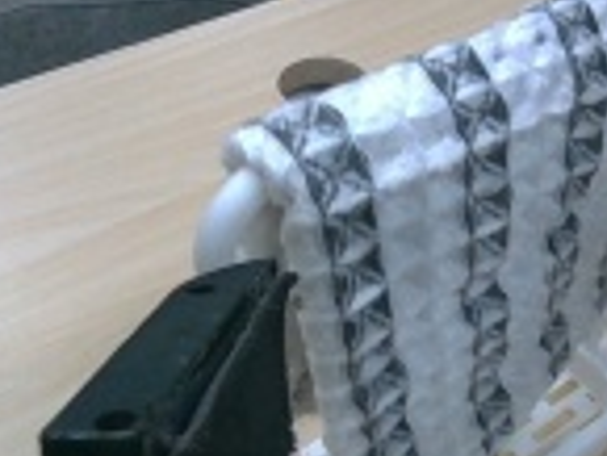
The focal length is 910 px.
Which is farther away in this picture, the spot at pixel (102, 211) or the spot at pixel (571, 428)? spot at pixel (102, 211)
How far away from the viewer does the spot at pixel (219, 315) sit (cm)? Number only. 7.6
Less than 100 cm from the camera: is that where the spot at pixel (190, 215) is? yes
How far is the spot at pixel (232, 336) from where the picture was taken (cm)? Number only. 7.5
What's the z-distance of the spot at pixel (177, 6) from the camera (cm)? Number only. 170.6
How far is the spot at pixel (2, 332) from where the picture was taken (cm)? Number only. 38.6
